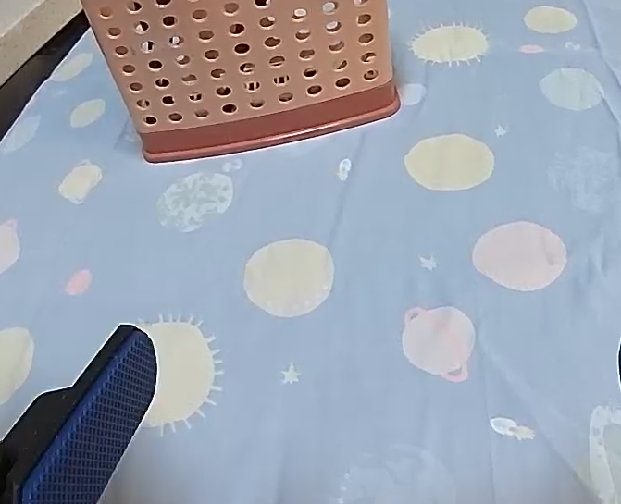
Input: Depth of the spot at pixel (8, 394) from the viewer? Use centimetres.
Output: 28.8 cm
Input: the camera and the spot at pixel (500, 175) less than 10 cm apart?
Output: No
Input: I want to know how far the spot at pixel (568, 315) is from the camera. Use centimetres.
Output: 25.4 cm
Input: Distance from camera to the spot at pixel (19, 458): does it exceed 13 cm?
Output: No
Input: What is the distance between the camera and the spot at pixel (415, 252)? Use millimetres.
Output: 300 mm
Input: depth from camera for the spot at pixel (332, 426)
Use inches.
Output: 9.8 in
